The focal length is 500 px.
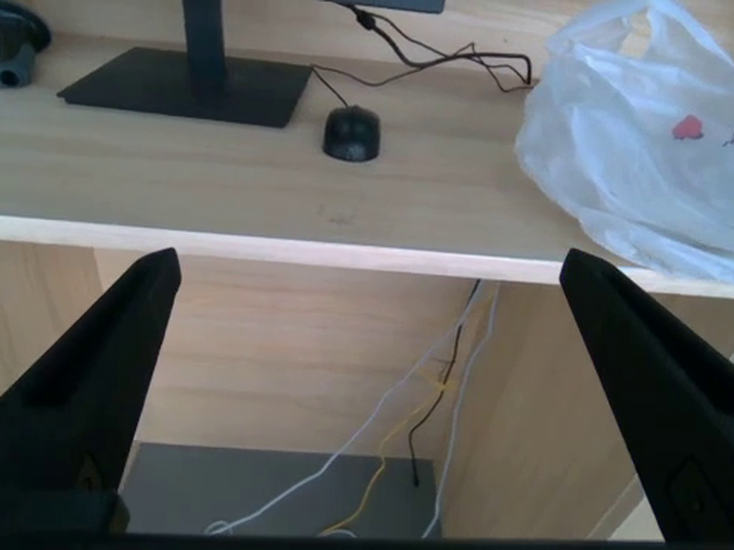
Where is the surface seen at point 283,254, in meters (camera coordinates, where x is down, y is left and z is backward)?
(-0.013, 0.057, -0.336)

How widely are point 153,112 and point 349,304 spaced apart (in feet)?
1.899

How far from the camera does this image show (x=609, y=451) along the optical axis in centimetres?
58.7

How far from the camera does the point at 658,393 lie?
94 mm

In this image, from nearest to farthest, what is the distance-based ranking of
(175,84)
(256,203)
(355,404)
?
(256,203), (175,84), (355,404)

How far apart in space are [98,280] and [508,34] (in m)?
0.827

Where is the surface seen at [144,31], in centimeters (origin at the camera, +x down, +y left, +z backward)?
(-34.8, 31.8, -69.6)

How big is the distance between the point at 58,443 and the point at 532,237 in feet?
1.156

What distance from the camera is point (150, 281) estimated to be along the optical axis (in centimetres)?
11.1

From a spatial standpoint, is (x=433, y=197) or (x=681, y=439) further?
(x=433, y=197)

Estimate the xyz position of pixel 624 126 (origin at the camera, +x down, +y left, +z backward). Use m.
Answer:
(-0.102, -0.177, -0.356)

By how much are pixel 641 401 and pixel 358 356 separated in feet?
3.231

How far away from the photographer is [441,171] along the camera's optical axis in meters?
0.459

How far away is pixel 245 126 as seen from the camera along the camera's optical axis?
0.492m

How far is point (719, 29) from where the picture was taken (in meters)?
0.756

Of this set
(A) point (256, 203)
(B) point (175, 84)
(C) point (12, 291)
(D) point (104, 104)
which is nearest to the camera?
(A) point (256, 203)

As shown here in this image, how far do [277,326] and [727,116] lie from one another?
2.570 feet

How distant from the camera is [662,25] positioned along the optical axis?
48.9 cm

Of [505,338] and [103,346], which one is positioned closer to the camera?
[103,346]

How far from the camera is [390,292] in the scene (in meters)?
0.978

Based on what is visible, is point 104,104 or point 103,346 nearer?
point 103,346

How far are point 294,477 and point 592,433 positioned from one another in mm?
773

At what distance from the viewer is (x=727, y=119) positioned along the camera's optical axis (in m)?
0.506
